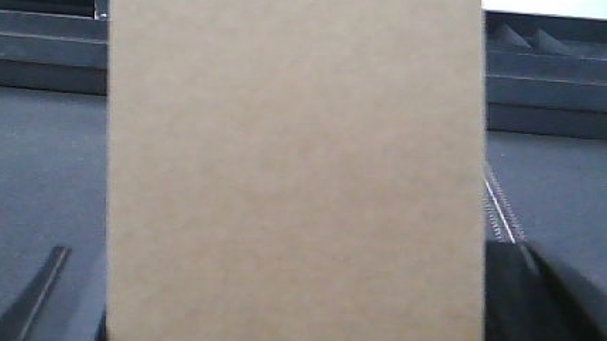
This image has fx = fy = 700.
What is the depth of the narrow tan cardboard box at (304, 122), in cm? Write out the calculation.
True span ≈ 4.8 cm
Edge pixels: (110, 121), (481, 124)
Apparent span = √((481 − 110)² + (124 − 121)²) = 371 px
Distance from the camera = focal length × true span / apparent span = 700 × 4.8 / 371 = 9.1 cm
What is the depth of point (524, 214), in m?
0.760
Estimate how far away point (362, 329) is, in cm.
9.1
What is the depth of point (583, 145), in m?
0.961
